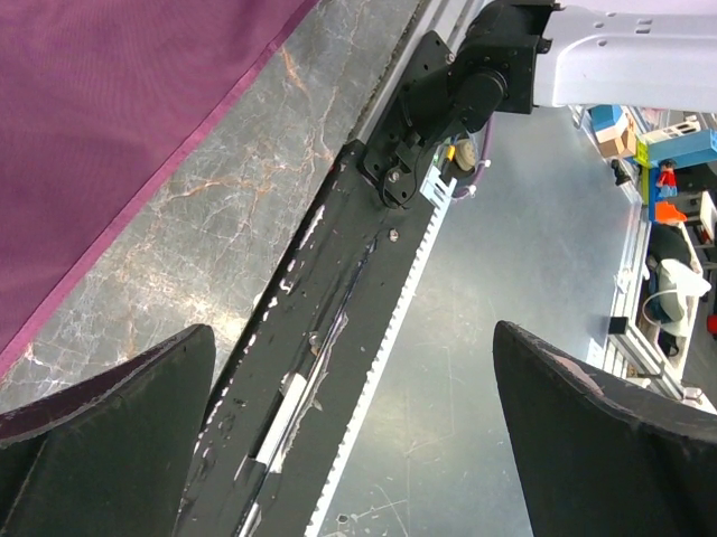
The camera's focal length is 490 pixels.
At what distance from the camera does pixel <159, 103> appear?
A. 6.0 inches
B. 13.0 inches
B. 13.0 inches
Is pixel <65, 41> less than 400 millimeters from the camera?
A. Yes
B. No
A. Yes
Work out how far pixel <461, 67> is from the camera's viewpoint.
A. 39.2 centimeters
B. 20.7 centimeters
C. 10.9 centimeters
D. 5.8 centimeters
A. 39.2 centimeters
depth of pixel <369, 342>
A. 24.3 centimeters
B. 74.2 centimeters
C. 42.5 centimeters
C. 42.5 centimeters
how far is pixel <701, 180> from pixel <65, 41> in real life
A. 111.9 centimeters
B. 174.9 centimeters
A. 111.9 centimeters
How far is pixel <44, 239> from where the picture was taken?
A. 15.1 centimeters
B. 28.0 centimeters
B. 28.0 centimeters
